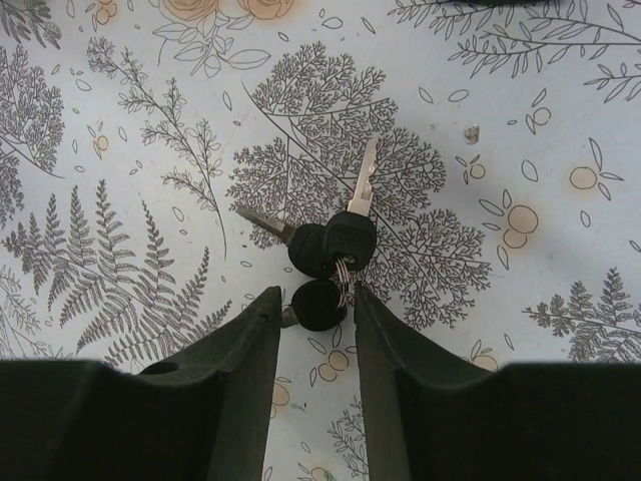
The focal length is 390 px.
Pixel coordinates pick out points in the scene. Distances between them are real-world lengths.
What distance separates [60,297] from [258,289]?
129 mm

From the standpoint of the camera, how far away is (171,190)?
19.4 centimetres

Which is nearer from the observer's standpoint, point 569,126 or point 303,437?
point 569,126

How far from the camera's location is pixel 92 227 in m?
0.212

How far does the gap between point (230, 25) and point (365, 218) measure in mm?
106

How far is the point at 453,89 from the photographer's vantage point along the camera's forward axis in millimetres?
149

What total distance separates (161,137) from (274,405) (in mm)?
141

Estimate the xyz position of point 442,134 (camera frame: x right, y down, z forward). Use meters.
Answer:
(0.047, -0.043, 0.152)

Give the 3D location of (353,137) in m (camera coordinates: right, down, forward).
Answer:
(0.013, -0.044, 0.163)

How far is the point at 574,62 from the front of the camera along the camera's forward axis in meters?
0.136

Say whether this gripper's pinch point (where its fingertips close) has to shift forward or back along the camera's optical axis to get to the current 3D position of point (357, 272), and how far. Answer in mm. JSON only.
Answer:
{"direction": "forward", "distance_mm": 19}

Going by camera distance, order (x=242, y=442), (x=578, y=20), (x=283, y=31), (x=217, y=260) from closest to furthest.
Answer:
1. (x=242, y=442)
2. (x=578, y=20)
3. (x=283, y=31)
4. (x=217, y=260)

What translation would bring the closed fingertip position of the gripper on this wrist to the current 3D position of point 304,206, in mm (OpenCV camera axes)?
(-6, -36, 24)

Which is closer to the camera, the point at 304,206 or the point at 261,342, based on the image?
the point at 261,342

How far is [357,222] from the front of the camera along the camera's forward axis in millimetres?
157

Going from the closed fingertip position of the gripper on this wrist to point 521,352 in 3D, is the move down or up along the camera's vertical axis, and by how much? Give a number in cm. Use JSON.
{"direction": "down", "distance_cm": 2.3}

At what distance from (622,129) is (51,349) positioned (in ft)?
0.986

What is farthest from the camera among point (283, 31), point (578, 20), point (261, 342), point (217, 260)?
point (217, 260)

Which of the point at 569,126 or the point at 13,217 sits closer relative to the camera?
the point at 569,126

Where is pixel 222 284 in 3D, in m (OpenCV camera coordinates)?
(-0.047, 0.019, 0.190)

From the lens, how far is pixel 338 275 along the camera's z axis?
16.9cm

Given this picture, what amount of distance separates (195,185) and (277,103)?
5.6 cm

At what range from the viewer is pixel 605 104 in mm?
135

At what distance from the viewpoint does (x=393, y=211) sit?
161 mm

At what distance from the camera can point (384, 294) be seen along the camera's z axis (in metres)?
0.166

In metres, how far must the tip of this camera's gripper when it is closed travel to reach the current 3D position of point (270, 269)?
0.040

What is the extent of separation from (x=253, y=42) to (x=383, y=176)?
8.3 cm
